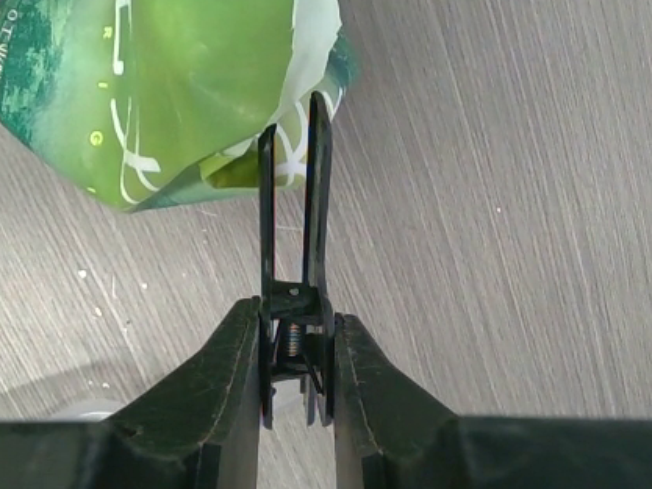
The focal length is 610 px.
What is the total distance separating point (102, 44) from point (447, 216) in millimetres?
243

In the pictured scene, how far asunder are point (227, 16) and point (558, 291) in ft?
1.086

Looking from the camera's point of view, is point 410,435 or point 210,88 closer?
point 410,435

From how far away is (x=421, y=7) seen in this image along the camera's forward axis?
328mm

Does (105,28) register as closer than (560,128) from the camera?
Yes

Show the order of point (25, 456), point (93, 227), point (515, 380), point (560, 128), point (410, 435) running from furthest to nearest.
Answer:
point (515, 380), point (560, 128), point (93, 227), point (410, 435), point (25, 456)

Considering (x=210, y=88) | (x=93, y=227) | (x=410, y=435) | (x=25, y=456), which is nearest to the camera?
(x=25, y=456)

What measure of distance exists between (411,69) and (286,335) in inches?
9.25

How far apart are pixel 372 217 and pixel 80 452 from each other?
315 mm

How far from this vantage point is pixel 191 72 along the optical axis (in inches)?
4.31

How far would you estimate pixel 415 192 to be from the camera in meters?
0.348

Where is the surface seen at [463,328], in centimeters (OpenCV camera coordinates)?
(8.3, 5.1, 37.4)

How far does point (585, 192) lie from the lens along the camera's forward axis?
0.379 metres

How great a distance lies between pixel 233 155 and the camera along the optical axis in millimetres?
128

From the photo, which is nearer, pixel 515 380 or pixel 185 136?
pixel 185 136

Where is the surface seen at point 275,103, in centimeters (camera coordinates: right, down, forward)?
(-0.9, -2.6, 11.1)

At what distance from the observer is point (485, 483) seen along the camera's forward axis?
0.105 feet

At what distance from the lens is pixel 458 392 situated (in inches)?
15.03

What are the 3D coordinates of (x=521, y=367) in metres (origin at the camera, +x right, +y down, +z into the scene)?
(0.124, 0.078, 0.391)

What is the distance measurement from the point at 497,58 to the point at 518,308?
0.150m

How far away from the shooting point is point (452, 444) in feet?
0.111

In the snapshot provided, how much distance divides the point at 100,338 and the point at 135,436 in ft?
0.860

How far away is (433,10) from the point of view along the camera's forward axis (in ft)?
1.084
